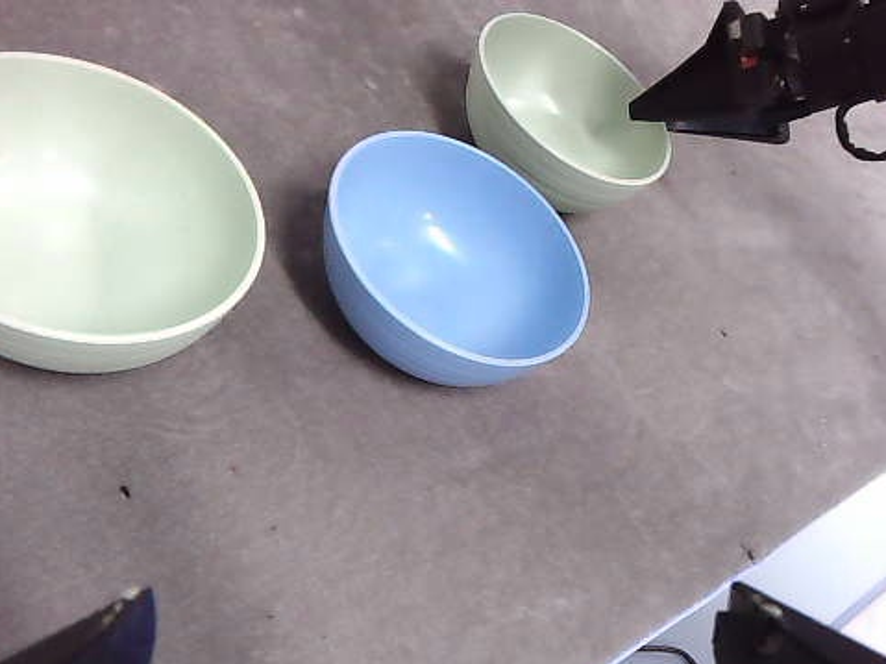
How far is the blue bowl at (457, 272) from the end of the gripper fingers? I need it in inches. Digits only.
13.7
